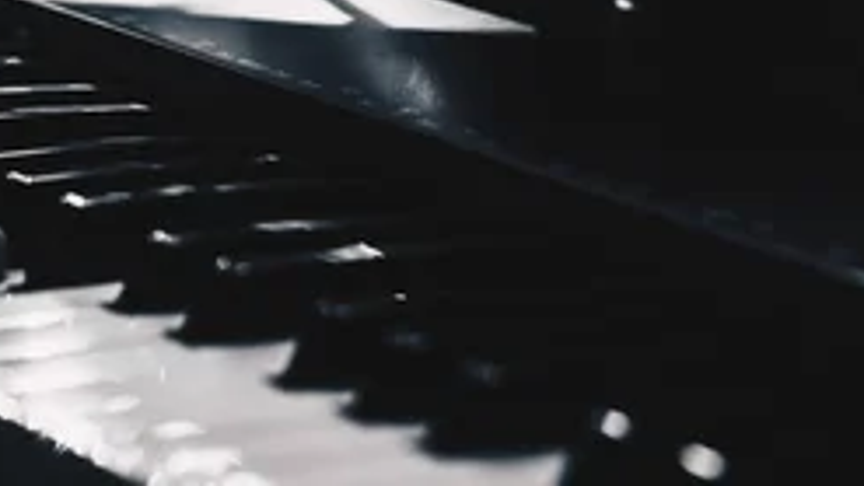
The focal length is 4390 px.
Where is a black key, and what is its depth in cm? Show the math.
Location: (208, 246)
Edges: (127, 277), (432, 218)
Apparent size = sqrt((432 - 127)^2 + (277 - 218)^2) = 311 px
True size: about 7.0 cm
Distance from the camera = focal length * true size / apparent size = 4390 * 7.0 / 311 = 98.8 cm
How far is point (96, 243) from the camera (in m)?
1.03
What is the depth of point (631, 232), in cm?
100.7
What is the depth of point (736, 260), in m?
0.98
